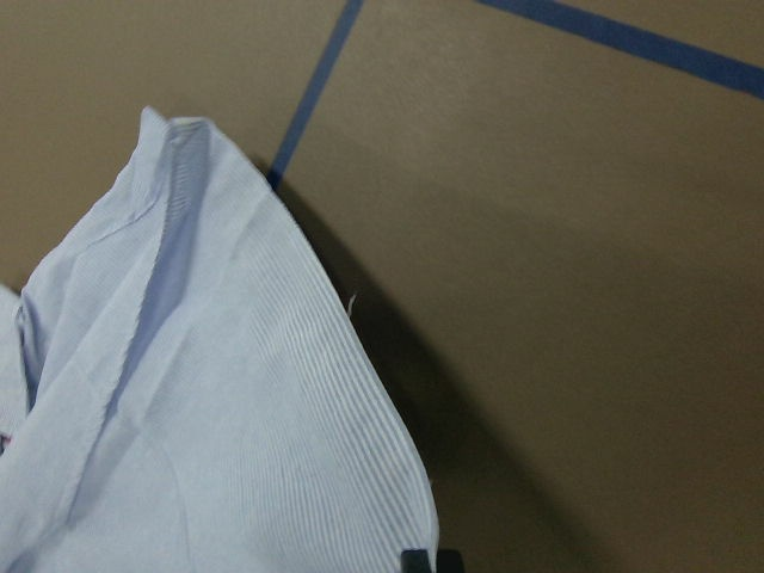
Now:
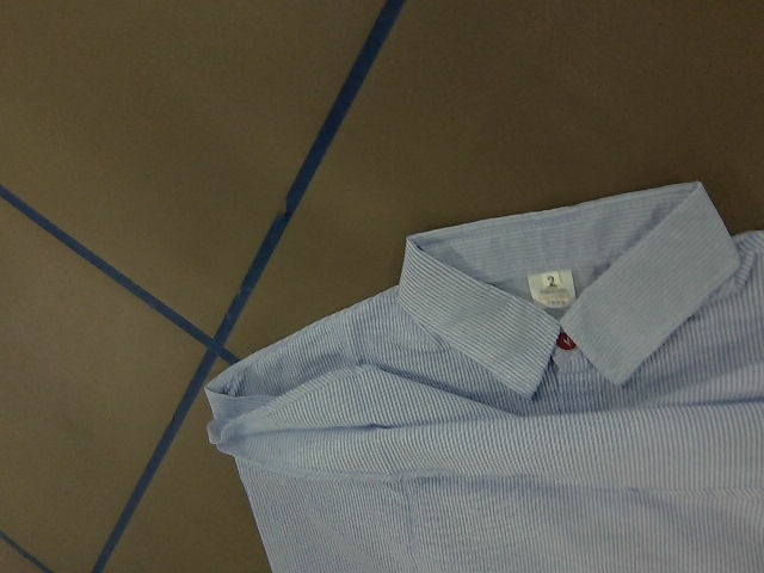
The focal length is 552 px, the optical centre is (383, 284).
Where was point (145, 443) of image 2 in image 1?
out of view
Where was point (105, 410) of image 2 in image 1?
out of view
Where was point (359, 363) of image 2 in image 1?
out of view
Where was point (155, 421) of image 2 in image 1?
out of view
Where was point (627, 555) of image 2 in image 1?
out of view
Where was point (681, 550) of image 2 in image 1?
out of view
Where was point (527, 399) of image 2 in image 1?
out of view
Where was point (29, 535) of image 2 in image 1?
out of view
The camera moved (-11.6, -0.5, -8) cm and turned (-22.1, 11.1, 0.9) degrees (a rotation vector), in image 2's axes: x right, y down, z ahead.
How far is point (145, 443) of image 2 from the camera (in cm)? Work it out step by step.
Same point in image 1: out of view, so can't triangulate
Estimated depth ≈ 48.4 cm
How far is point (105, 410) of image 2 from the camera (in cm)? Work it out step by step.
Same point in image 1: out of view, so can't triangulate
Estimated depth ≈ 48.6 cm
